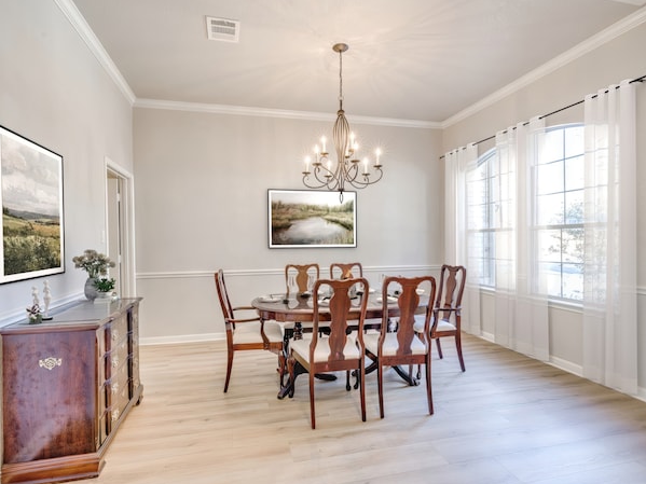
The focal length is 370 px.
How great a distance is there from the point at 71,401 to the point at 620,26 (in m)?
4.72

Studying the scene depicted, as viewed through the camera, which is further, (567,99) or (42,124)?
(567,99)

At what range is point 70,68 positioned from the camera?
2824 mm

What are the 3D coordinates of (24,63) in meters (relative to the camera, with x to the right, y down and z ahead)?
(-1.72, -1.03, 2.19)

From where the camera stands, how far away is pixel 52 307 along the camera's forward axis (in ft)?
7.93

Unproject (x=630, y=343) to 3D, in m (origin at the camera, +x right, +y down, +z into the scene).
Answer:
(2.46, 0.81, 2.93)

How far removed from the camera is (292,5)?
275 cm

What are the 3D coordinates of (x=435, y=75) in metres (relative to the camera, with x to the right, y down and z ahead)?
(1.19, -1.76, 3.97)

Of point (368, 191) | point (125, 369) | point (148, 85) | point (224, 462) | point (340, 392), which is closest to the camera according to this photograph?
point (224, 462)

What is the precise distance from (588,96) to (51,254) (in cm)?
440

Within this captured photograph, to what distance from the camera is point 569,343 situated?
3550mm

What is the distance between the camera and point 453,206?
205 inches

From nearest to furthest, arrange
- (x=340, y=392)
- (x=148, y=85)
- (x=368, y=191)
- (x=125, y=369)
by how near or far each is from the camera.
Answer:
(x=125, y=369) → (x=340, y=392) → (x=148, y=85) → (x=368, y=191)

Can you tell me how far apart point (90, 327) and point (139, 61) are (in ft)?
9.00

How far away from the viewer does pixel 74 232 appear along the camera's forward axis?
9.28 ft

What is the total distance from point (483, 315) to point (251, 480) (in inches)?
147

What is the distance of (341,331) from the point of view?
2627 millimetres

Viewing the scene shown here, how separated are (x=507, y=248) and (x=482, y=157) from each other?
133cm

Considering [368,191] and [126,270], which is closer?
[126,270]

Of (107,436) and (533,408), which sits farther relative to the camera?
(533,408)

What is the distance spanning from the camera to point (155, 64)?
366cm

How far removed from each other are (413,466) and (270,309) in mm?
1462

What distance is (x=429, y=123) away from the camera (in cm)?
555
